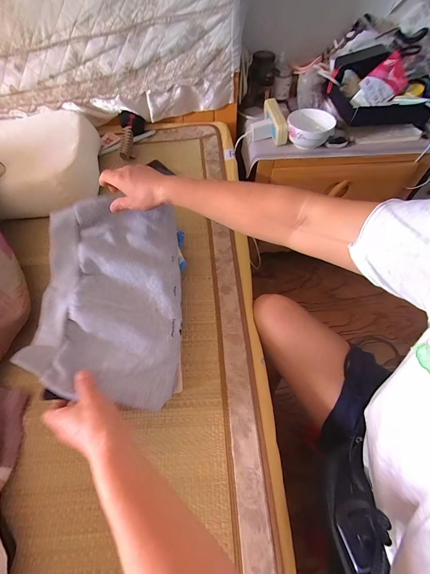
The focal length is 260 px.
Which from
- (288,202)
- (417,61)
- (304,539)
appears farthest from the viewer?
(417,61)

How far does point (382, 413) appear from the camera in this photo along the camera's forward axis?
1.048 feet

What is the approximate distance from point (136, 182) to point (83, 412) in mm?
336

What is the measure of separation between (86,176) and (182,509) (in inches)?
25.83

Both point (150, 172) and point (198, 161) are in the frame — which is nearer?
point (150, 172)

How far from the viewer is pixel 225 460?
39.0cm

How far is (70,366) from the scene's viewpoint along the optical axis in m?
0.367

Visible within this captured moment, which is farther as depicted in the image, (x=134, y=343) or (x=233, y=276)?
(x=233, y=276)

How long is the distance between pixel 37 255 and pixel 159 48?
59.0 cm

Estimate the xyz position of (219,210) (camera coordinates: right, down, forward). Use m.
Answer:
(0.006, -0.119, 0.401)

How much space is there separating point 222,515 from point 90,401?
0.792 ft

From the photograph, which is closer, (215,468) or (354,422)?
(215,468)

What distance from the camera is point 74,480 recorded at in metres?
0.375

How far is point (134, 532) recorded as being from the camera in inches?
8.83

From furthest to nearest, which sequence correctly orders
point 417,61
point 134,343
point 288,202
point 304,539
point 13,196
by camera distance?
point 417,61
point 304,539
point 13,196
point 134,343
point 288,202

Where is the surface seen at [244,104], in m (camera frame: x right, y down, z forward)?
(0.106, -0.661, 0.938)

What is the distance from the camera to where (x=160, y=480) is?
274 millimetres

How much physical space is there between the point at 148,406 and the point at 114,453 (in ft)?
0.322

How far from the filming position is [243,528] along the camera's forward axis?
0.350 metres

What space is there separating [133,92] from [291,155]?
473 millimetres

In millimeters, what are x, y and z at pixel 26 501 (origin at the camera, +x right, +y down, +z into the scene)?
(-264, 300, 362)

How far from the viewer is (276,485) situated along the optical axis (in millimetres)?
384

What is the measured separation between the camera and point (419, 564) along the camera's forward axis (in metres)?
0.237
